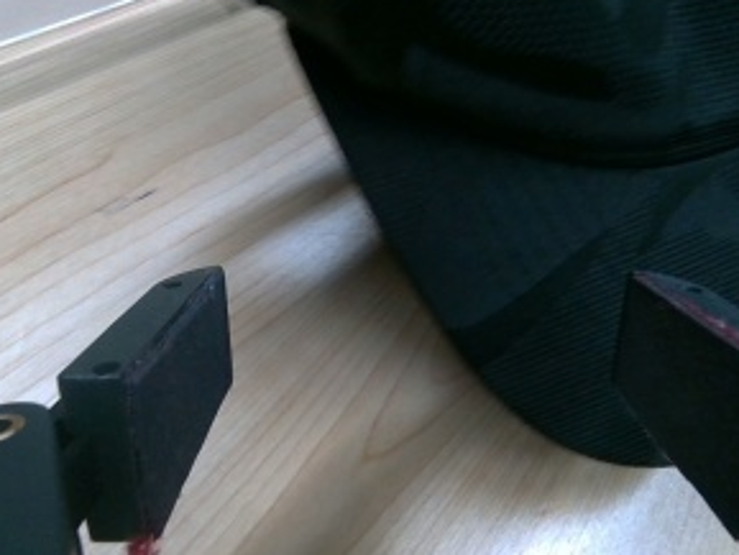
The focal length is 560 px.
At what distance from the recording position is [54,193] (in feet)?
0.568

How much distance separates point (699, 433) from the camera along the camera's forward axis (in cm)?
7.0

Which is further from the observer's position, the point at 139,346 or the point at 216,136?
the point at 216,136

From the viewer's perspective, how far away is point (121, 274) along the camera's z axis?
16.3 centimetres

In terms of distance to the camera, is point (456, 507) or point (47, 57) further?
point (47, 57)

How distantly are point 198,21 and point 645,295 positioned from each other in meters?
0.221

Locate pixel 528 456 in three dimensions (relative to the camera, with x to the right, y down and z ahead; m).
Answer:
(0.046, 0.052, 0.161)

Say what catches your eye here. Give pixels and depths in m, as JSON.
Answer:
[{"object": "brim", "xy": [561, 318], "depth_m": 0.147}]

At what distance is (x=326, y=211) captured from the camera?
0.633 feet

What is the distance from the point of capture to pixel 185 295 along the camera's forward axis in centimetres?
8.2

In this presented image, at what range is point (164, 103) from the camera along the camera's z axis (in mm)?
204

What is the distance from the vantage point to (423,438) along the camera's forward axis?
156 mm

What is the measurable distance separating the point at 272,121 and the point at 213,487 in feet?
0.439

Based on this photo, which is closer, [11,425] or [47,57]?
[11,425]

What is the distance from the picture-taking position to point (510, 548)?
146 millimetres

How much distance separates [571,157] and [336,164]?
0.091m

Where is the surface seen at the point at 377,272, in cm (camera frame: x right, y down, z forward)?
(0.3, -0.2, 18.4)

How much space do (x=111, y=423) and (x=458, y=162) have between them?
10.9 cm
